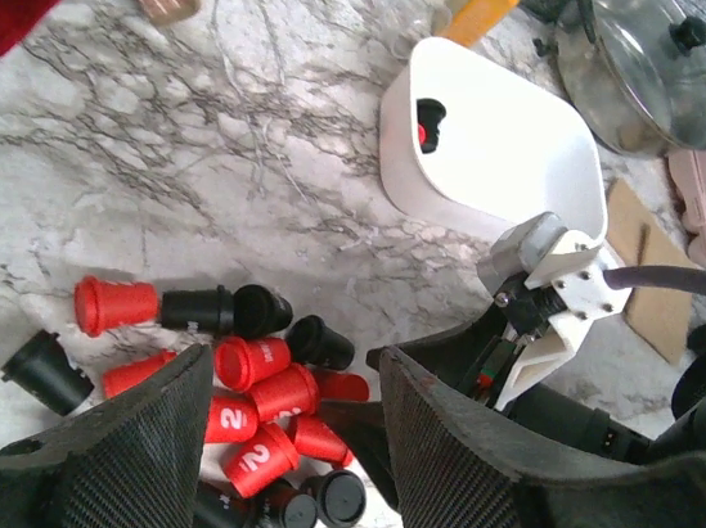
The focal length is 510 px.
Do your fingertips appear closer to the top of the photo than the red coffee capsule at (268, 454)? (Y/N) Y
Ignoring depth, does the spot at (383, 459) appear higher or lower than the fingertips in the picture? lower
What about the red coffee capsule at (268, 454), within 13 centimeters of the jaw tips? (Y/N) N
